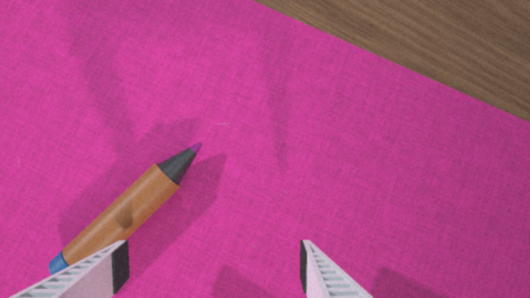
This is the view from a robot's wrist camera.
> How far is the fingertip position from the marker @ (128, 209)? (in inches)
It's 2.0 inches.
> How far in front of the tool tip does the spot at pixel (9, 64) sit along the gripper's axis, ignoring sideways offset? (in inches)
2.1 inches or so.
> The spot at pixel (478, 50) is the target. How far do I shift sideways and vertically to align? (in inches)
It needs 6.1 inches right and 4.1 inches up.
> Describe the move, relative to the hand, that would put the fingertips at the spot at pixel (130, 201). (in inches)
It needs 1.7 inches left, 0.8 inches up and 0.7 inches forward.
